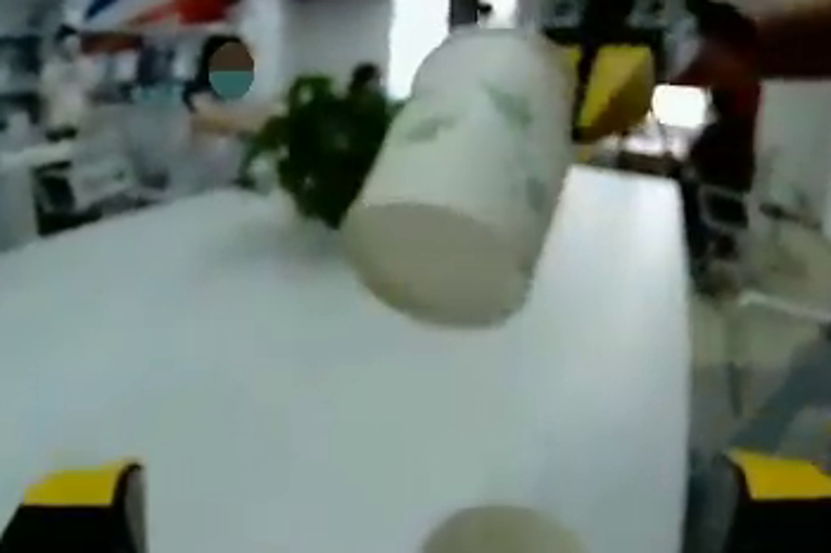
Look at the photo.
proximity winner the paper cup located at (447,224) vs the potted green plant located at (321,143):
paper cup
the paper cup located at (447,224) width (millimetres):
51
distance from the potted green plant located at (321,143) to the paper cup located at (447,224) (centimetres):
67.4
